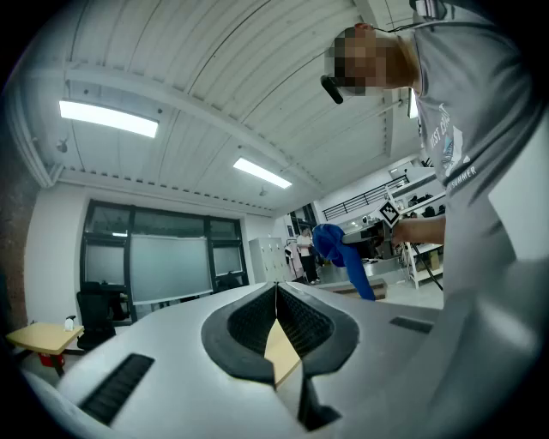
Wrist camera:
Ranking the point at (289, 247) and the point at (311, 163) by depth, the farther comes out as the point at (289, 247).
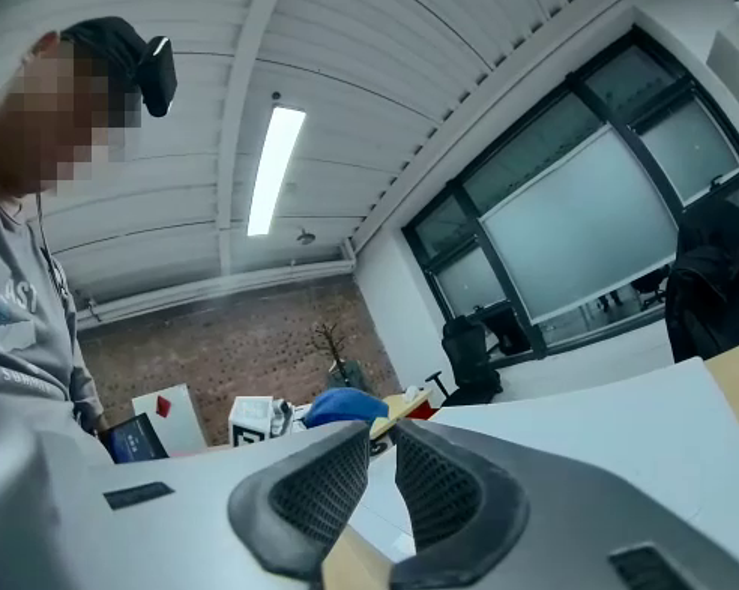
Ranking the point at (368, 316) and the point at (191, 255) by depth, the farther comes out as the point at (368, 316).
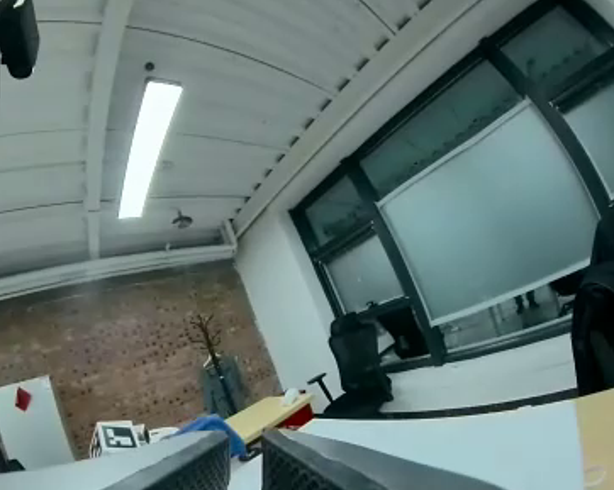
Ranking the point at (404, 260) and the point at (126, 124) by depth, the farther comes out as the point at (404, 260).
